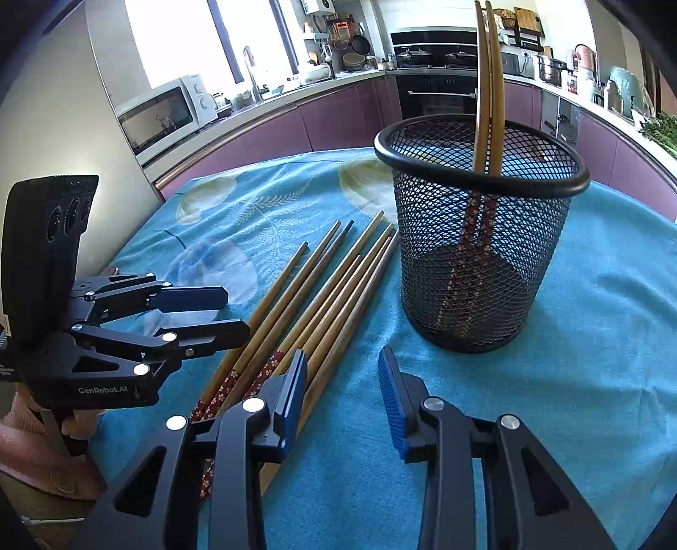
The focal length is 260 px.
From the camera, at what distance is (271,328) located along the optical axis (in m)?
0.157

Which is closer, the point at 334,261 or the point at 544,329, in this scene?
the point at 544,329

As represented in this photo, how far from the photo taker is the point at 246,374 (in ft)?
0.447

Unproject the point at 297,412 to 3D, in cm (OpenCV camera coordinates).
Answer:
(-1.5, 4.3, 8.6)

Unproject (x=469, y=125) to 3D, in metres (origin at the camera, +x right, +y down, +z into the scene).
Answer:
(0.068, -0.087, 0.103)

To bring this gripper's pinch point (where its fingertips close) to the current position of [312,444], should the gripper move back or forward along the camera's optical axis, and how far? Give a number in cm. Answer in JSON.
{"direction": "back", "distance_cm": 2.2}

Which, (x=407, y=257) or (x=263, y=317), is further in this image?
(x=263, y=317)

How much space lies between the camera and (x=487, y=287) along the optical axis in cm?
8.9

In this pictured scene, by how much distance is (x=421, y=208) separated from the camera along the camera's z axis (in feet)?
0.270

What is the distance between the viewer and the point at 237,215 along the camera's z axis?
27.2cm

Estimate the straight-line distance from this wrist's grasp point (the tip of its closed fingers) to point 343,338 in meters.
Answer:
0.016

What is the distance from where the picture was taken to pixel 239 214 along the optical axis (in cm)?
27.0

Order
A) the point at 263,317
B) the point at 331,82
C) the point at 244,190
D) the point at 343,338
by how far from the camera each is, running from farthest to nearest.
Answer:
1. the point at 331,82
2. the point at 244,190
3. the point at 263,317
4. the point at 343,338

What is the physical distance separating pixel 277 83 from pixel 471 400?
192.6cm

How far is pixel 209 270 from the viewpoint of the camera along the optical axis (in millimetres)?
219

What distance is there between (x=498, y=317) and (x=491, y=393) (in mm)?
38

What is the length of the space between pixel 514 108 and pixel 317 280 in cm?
233.3

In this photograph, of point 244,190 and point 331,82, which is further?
point 331,82

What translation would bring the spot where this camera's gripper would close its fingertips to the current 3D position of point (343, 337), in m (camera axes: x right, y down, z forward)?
(0.001, -0.012, 0.011)

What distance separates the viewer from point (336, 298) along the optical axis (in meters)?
0.161

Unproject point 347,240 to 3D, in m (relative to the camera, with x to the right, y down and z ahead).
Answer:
(0.006, -0.041, 0.200)

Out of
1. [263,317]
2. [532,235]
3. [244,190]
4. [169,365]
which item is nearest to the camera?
[532,235]

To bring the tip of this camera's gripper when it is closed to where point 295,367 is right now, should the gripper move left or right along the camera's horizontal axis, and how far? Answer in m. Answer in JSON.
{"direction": "left", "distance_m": 0.019}

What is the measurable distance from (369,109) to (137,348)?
79.22 inches

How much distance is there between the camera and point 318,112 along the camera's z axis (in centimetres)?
102.8

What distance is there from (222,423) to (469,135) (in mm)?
164

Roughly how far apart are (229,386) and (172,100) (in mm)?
988
